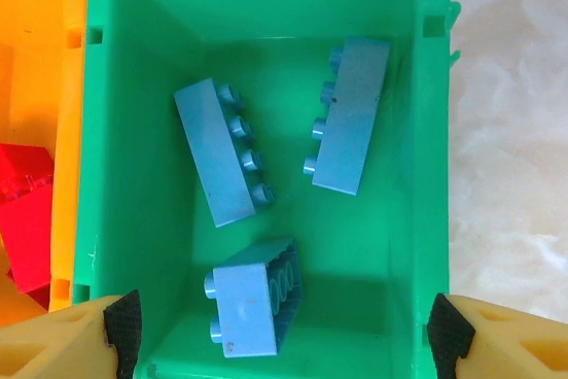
Operator: What's the left-right and up-down distance between where the gripper is pointing and the blue lego seen at x=217, y=133? A rough figure will do.
Robot: 3 cm to the left and 1 cm up.
Operator: Is the green container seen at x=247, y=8 less than 23 cm from where the fingers end?
Robot: yes
Operator: which direction should the robot hand go, and how much, to face the orange bin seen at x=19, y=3 straight on
A rough figure will do.
Robot: Roughly 11 cm to the left and 6 cm up.
Operator: gripper pushed 29 cm where it points... still short of the orange bin?
Robot: no
